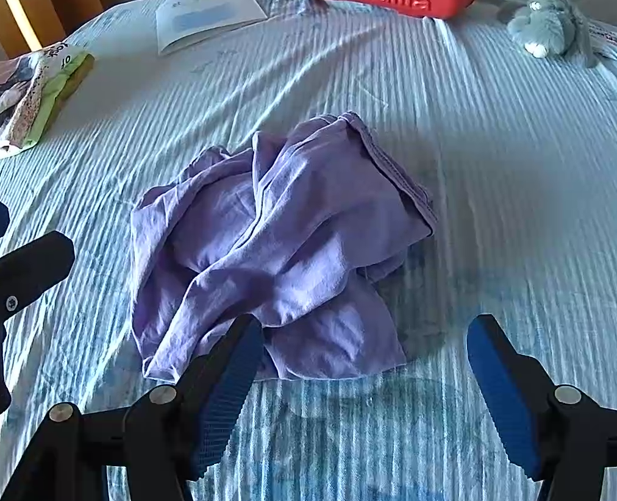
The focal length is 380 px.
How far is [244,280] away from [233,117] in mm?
222

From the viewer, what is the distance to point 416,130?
34.3 centimetres

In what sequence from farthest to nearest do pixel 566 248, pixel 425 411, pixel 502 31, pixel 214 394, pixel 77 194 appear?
pixel 502 31
pixel 77 194
pixel 566 248
pixel 425 411
pixel 214 394

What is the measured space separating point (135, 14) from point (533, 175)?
722 millimetres

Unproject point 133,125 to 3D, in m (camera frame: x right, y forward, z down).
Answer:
(-0.214, 0.400, -0.143)

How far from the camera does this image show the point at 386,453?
0.734 feet

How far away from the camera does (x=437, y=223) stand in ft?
0.898

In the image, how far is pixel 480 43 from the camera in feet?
1.330

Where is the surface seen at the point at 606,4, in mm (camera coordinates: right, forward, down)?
(687, 532, -581)

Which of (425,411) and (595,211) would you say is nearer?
(425,411)

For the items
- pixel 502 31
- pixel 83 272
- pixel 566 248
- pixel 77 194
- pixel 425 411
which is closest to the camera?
pixel 425 411

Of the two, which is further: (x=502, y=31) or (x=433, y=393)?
(x=502, y=31)

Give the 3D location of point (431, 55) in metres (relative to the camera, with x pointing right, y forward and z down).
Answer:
(0.146, 0.399, -0.240)

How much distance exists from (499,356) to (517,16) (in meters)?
0.522

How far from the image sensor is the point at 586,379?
0.218 meters

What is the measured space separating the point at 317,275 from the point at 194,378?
134mm

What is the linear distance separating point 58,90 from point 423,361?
57.1 cm

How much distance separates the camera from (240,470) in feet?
0.753

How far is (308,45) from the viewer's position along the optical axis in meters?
0.430

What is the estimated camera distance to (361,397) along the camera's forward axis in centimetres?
24.3

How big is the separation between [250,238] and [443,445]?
0.186 meters

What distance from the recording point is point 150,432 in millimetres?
72

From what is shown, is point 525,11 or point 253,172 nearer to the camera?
point 253,172
